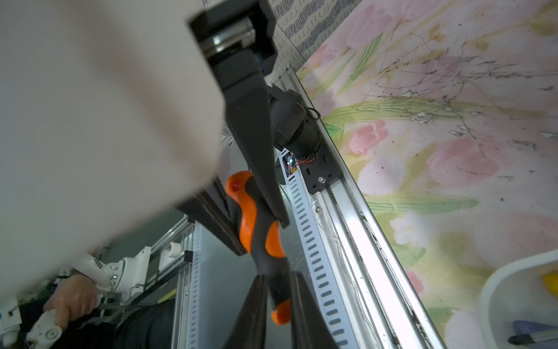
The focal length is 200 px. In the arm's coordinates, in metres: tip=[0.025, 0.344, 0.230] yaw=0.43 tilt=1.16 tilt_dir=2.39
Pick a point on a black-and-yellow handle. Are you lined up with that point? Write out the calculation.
Black-and-yellow handle: at (258, 234)
Spot straight below the gripper: (280, 282)
Offset right in the image ≈ -0.007 m
Offset up in the image ≈ 0.021 m
Image right, in the arm's axes = (cos(yaw), sin(yaw)) = (cos(0.43), sin(0.43)) = (0.909, 0.417)
Image up, in the arm's axes = (-sin(yaw), cos(yaw)) = (-0.417, 0.909)
Move = offset right * image right + offset up * image up = -0.007 * (0.909, 0.417) + 0.021 * (-0.417, 0.909) = (-0.015, 0.016) m
New position = tip + move = (0.025, 0.344) + (-0.015, 0.016) = (0.010, 0.360) m
Distance to move = sqrt((-0.015)^2 + 0.016^2) = 0.022 m
Lined up (within 0.02 m)? 0.022 >= 0.02, so no
